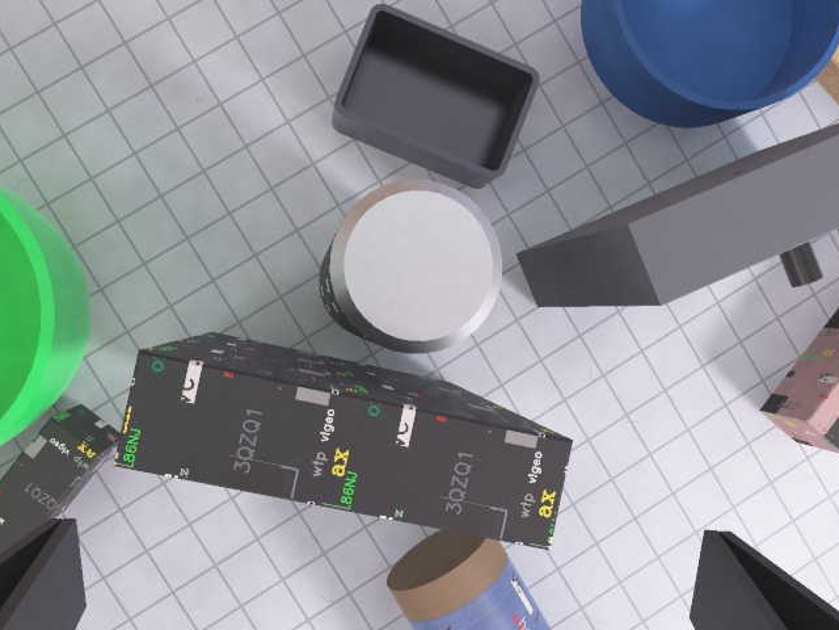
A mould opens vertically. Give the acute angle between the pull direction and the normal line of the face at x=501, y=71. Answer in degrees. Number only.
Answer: 90
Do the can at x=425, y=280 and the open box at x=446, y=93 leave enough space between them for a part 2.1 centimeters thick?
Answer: Yes
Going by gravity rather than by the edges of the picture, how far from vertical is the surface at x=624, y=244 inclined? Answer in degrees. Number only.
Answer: 0
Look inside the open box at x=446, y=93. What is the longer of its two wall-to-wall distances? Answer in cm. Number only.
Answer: 7.3
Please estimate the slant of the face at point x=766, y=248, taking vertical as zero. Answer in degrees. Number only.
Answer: 90
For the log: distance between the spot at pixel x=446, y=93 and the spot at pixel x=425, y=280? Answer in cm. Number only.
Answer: 16.3
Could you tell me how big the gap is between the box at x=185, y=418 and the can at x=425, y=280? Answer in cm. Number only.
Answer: 1.2
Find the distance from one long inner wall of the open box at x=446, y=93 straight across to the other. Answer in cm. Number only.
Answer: 4.5
